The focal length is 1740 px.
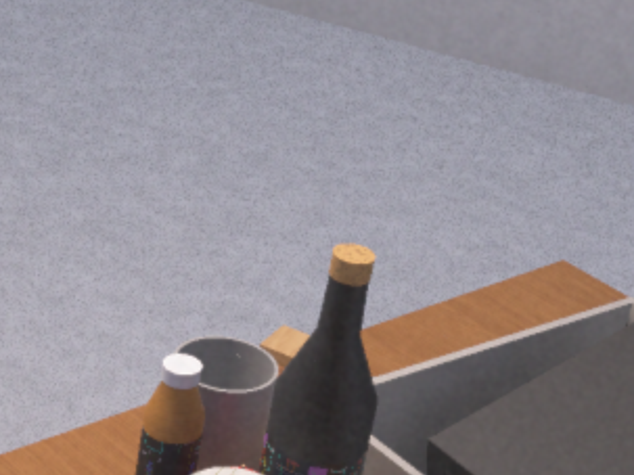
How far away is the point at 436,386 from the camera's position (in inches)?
57.84

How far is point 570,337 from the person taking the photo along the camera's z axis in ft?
5.17

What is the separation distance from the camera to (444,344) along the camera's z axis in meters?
1.74

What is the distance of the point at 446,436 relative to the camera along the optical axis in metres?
1.41

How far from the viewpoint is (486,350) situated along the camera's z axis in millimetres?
1495

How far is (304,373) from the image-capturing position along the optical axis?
1.23 metres

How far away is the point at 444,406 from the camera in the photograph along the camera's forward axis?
58.72 inches

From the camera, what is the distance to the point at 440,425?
4.923ft

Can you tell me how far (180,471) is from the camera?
1.36 m
